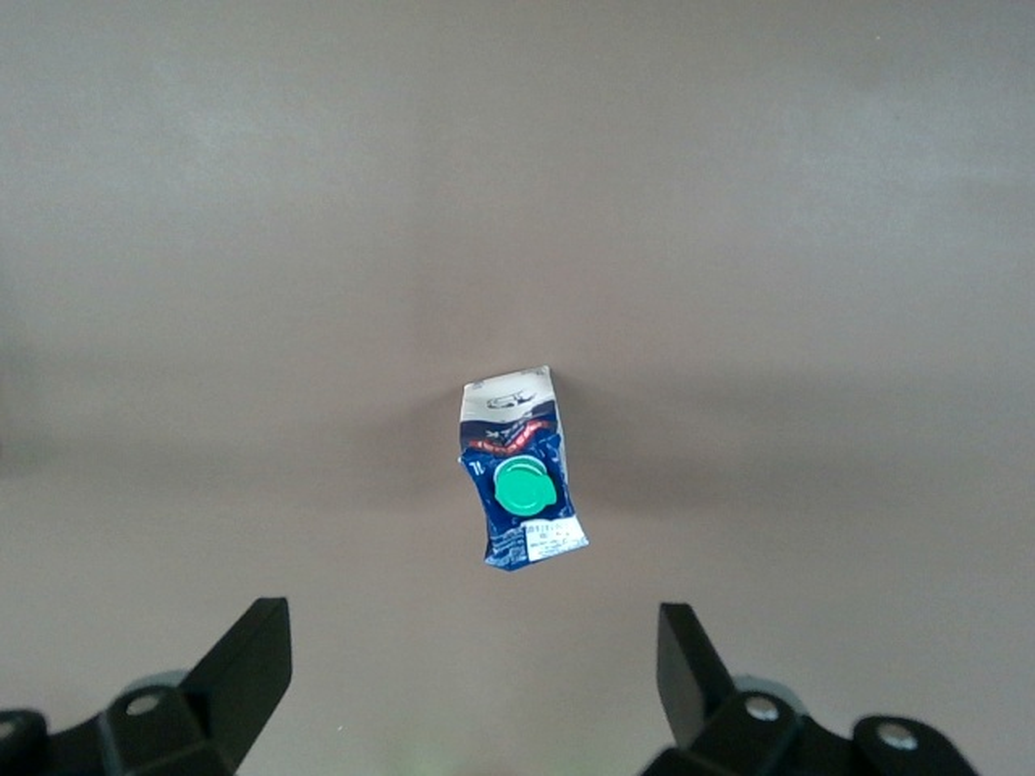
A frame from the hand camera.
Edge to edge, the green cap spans 32mm.
